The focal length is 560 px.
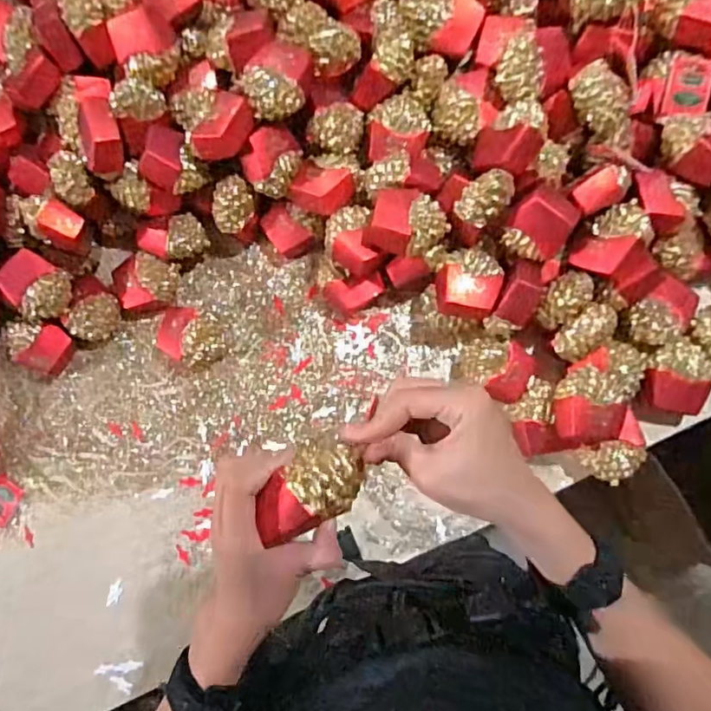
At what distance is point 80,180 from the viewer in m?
0.655

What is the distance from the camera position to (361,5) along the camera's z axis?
0.718 m

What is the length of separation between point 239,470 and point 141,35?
58.0cm

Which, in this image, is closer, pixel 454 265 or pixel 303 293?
pixel 454 265

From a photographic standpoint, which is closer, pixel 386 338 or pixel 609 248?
pixel 609 248

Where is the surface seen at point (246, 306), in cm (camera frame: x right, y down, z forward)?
(-14.4, -6.1, 73.0)

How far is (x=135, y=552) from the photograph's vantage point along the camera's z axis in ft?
2.230

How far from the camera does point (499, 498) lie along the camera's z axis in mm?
342

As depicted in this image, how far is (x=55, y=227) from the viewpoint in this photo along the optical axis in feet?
2.096

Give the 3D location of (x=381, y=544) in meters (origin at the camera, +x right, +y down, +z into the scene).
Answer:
(0.031, 0.237, 0.684)

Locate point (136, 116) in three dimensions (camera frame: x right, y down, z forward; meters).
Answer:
(-0.265, -0.282, 0.684)

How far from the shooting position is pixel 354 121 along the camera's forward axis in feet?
2.329

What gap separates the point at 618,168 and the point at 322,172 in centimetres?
31.3

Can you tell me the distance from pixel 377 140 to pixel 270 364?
0.290 metres

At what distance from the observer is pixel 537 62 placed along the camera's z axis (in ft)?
2.240

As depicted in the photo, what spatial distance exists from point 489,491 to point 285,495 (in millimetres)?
122

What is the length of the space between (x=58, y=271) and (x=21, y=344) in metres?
0.105

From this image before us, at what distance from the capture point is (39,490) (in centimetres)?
69.0

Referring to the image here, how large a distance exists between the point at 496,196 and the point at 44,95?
561 mm

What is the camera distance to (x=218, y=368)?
2.323 ft
